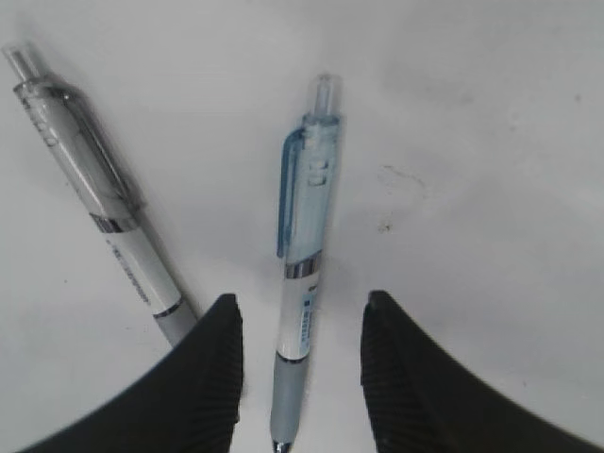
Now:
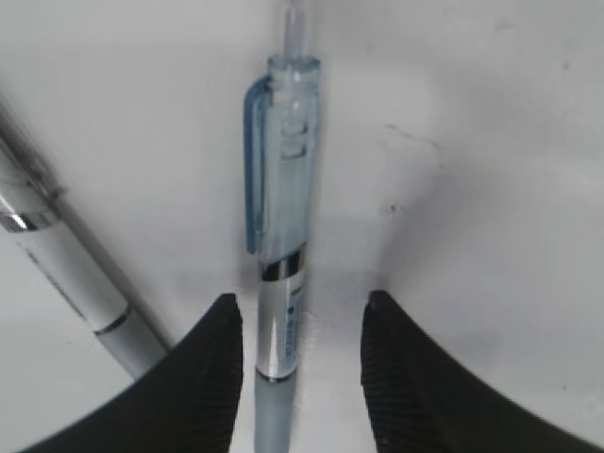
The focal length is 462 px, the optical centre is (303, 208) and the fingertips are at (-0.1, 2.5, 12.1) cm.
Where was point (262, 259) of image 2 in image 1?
[288, 261]
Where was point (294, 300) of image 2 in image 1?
[310, 295]
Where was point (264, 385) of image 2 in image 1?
[282, 365]
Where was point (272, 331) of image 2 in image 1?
[290, 320]
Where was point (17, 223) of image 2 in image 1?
[108, 225]
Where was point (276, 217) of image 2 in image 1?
[300, 229]
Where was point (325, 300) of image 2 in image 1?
[334, 298]
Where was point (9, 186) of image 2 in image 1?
[106, 198]
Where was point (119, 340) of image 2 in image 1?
[172, 323]
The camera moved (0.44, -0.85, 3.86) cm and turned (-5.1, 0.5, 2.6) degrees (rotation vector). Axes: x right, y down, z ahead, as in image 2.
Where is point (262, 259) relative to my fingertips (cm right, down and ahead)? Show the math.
In image 1: (288, 261)
Lens distortion: small
With the camera's turn undone = (288, 261) rotated by (5.1, -0.5, -2.6) degrees = (286, 220)
Shift in y = 220 − 259 = -39 px
Pixels from centre = 220 − 208 = 12 px
Depth = (focal length × move down − pixels from centre × move ahead) / shift = (462 × (-0.85) − 12 × 3.86) / (-39) = (-392.7 − 46.32) / (-39) = -439.02 / (-39) = 11.3 cm
Right of the camera = (x − centre x) × depth / focal length = (262 − 303) × 11.3 / 462 = -1.0 cm
Down from the camera = (y − centre y) × depth / focal length = (259 − 208) × 11.3 / 462 = 1.2 cm
From the fingertips = (right, down, depth) − fingertips = (-1.0, 1.2, 11.3) − (-0.1, 2.5, 12.1) = (-0.9, -1.3, -0.8) cm
Between the fingers? maybe
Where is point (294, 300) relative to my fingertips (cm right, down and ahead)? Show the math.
In image 1: (310, 295)
Lens distortion: small
With the camera's turn undone = (310, 295) rotated by (5.1, -0.5, -2.6) degrees = (309, 253)
Shift in y = 253 − 300 = -47 px
Pixels from centre = 253 − 208 = 45 px
Depth = (focal length × move down − pixels from centre × move ahead) / shift = (462 × (-0.85) − 45 × 3.86) / (-47) = (-392.7 − 173.7) / (-47) = -566.4 / (-47) = 12.1 cm
Right of the camera = (x − centre x) × depth / focal length = (294 − 303) × 12.1 / 462 = -0.2 cm
Down from the camera = (y − centre y) × depth / focal length = (300 − 208) × 12.1 / 462 = 2.4 cm
From the fingertips = (right, down, depth) − fingertips = (-0.2, 2.4, 12.1) − (-0.1, 2.5, 12.1) = (-0.1, -0.1, 0.0) cm
Between the fingers? yes
